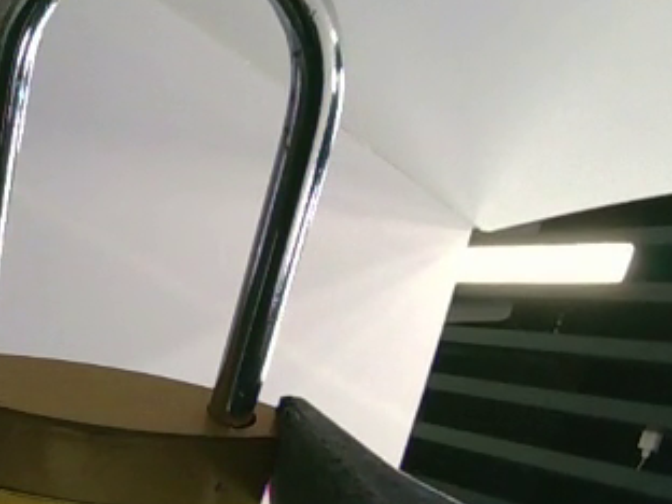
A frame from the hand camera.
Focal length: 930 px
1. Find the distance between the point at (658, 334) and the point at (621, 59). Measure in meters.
The distance is about 1.726 m.
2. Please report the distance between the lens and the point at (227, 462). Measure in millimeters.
It's 136 mm away.
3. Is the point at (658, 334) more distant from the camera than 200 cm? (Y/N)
Y
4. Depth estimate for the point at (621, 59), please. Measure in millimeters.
793 mm from the camera.
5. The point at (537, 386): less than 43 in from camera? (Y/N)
N
